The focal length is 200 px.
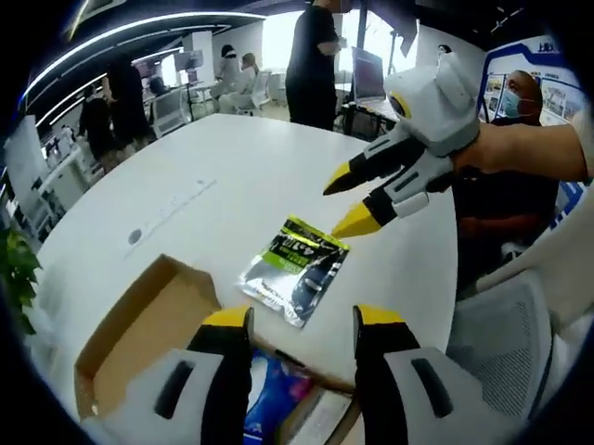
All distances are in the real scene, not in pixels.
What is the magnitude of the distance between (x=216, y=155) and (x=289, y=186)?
29.0 cm

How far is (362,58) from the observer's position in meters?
0.554

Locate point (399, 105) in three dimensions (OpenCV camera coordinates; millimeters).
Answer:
(77, -93, 124)

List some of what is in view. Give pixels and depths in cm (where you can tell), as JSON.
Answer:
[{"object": "round white table", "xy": [232, 177], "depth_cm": 45.4}, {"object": "white office chair", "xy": [500, 342]}]

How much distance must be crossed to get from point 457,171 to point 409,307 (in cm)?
21.5

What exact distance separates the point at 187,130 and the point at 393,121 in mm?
894

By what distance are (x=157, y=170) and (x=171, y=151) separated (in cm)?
13.2

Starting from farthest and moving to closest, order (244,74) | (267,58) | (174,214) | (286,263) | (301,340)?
(267,58) → (244,74) → (174,214) → (286,263) → (301,340)

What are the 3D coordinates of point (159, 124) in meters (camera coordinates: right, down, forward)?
(-1.714, -1.144, 1.639)

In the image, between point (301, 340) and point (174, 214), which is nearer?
point (301, 340)

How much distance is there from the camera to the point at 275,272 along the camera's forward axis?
285 millimetres

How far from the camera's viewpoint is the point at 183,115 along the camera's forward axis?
6.315ft

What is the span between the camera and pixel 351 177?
0.216 m

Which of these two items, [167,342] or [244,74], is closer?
[167,342]

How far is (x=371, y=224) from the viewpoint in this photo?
165mm

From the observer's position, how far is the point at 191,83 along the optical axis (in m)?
2.407

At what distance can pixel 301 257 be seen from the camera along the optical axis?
305 mm

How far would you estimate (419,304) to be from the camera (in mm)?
245
